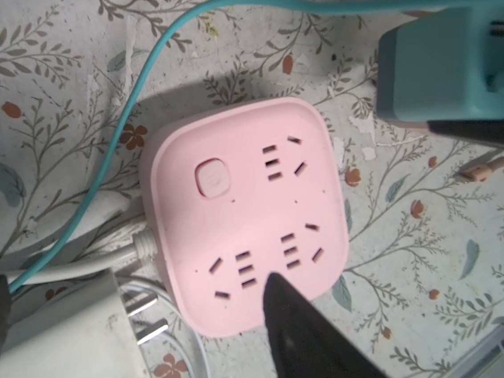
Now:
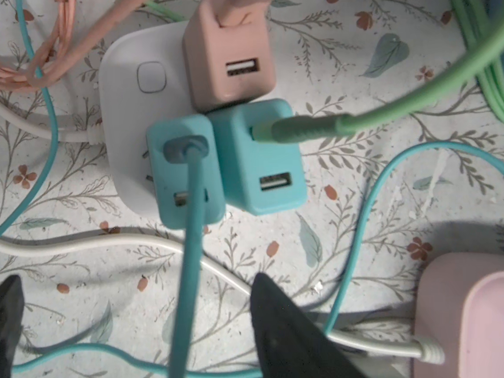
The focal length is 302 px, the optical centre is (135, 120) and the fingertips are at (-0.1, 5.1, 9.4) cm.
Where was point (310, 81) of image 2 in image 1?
out of view
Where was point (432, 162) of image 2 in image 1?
[120, 34]
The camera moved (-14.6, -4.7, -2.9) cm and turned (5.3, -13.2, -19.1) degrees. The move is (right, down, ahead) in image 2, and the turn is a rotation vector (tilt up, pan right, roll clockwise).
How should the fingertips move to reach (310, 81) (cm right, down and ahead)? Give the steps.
In image 1: out of view, so can't triangulate
Estimated depth ≈ 19.2 cm
Right of the camera ≈ 11.2 cm
Down from the camera ≈ -2.3 cm
From the fingertips = (right, down, depth) - fingertips = (11.2, -2.3, 19.2) - (-0.1, 5.1, 9.4) = (11.3, -7.4, 9.8) cm
Between the fingers? no
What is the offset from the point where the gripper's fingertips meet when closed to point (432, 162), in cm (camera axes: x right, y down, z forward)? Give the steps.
In image 1: (120, 34)
Lens distortion: small
Corrected for the turn = (120, 34) rotated by (-5.3, 13.2, 19.1) degrees = (213, 73)
Shift in x = 213 - 432 = -219 px
Pixels from centre = 213 - 135 = 78 px
Depth = (focal length * move right - pixels from centre * move ahead) / shift = (302 * (-14.6) - 78 * (-2.9)) / (-219) = (-4409.2 - (-226.2)) / (-219) = -4183 / (-219) = 19.1 cm
Right of the camera ≈ 18.9 cm
Down from the camera ≈ 2.5 cm
From the fingertips = (right, down, depth) - fingertips = (18.9, 2.5, 19.1) - (-0.1, 5.1, 9.4) = (19.0, -2.6, 9.7) cm
Between the fingers? no
